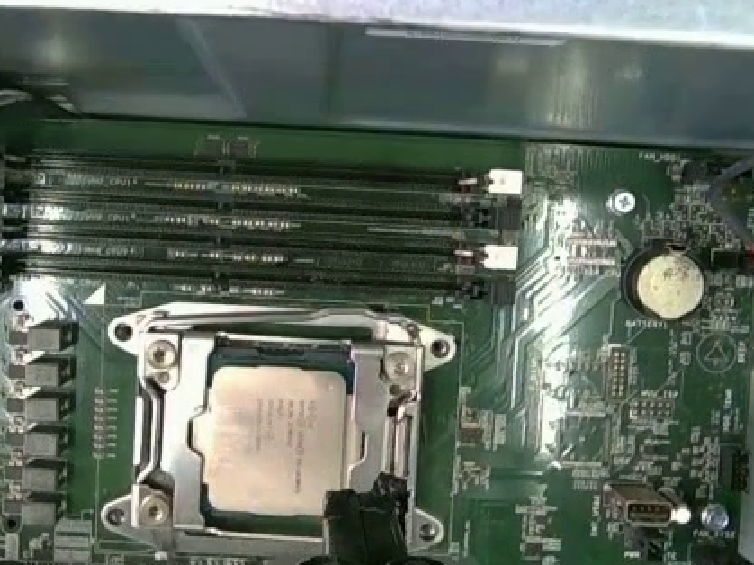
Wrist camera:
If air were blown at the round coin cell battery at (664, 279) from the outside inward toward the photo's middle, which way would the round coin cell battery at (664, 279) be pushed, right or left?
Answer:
left
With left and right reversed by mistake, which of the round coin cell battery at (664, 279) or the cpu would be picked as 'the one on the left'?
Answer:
the round coin cell battery
